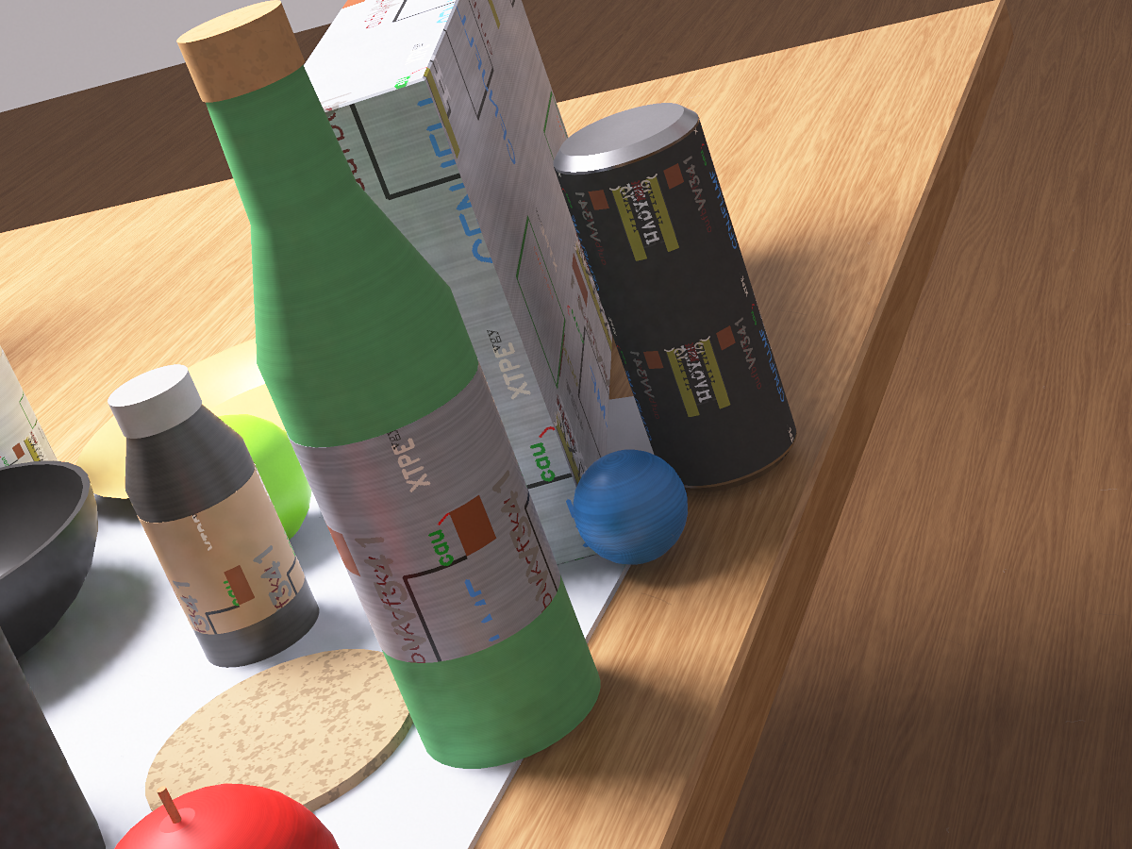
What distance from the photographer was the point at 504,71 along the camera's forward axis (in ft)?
2.48

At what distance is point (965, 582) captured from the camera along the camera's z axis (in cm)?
178.6

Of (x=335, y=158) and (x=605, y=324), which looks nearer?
(x=335, y=158)

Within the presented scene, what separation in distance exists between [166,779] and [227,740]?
0.93 inches

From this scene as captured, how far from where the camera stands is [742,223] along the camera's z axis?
93.2cm

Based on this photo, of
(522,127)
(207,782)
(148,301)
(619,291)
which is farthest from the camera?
(148,301)

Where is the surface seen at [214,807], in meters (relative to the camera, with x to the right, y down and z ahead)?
(-0.090, 0.098, 0.479)

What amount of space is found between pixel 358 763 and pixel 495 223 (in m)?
0.19

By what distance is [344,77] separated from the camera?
63.5 cm

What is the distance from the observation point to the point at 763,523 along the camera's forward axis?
652mm

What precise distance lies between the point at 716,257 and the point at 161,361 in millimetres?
485

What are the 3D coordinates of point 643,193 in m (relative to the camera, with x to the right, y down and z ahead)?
(0.026, -0.078, 0.628)

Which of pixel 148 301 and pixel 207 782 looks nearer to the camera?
pixel 207 782

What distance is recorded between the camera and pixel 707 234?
2.103 feet

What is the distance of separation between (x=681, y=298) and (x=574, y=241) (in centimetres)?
17.6

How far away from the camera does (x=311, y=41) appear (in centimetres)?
550.1

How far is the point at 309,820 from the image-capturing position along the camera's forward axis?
488 mm
